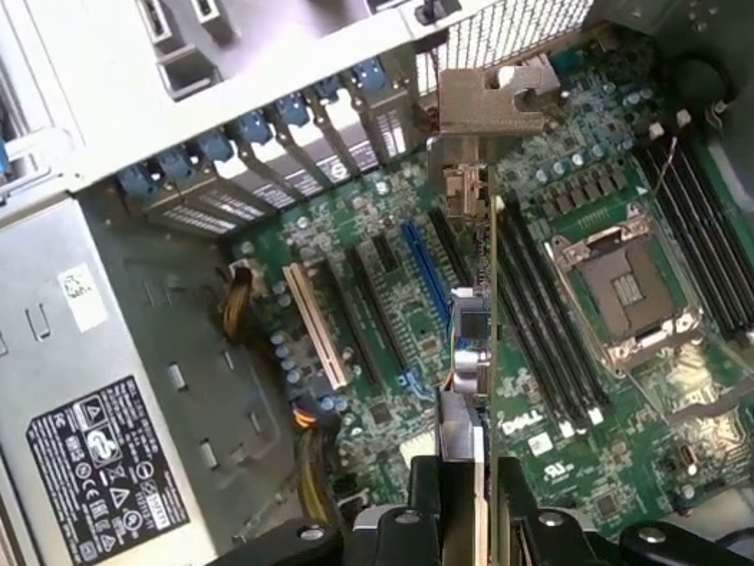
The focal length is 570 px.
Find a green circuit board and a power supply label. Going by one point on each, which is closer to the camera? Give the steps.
Green circuit board: at (618, 469), depth ≈ 35.9 cm
Power supply label: at (108, 479), depth ≈ 22.7 cm
Depths: 22.7 < 35.9
Closer to the camera: power supply label
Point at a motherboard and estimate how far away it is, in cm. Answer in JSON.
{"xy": [657, 378], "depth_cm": 36.4}
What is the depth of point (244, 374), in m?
0.33
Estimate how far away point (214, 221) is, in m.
0.34
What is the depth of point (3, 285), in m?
0.23
